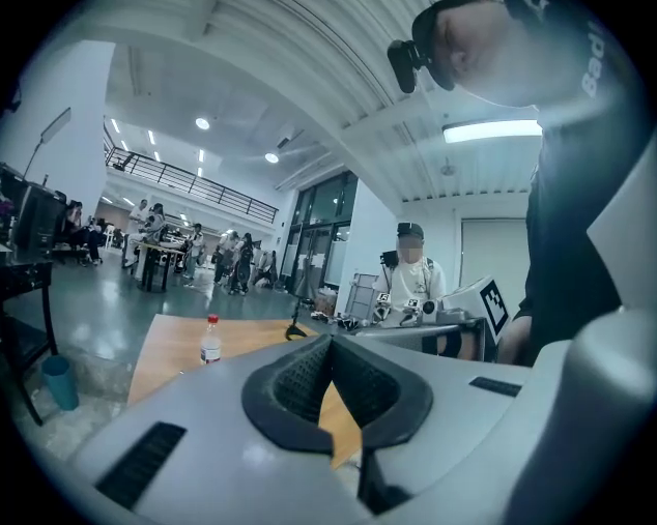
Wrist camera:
- What's the z-distance of the spot at (363,256) from the camera? Answer in feet. Round it.
- The depth is 10 feet.
- What's the z-distance of the spot at (243,201) from the camera? Answer in feet. Round it.
- The depth is 16 feet.
- What's the z-distance of the spot at (207,219) from the camera? Answer in feet. Round it.
- The depth is 14 feet.
- What's the z-distance of the spot at (293,213) from the camera? Answer in feet. Round it.
- The depth is 18 feet.
- What's the z-distance of the spot at (354,233) from the camera? Answer in feet. Round it.
- The depth is 11 feet.
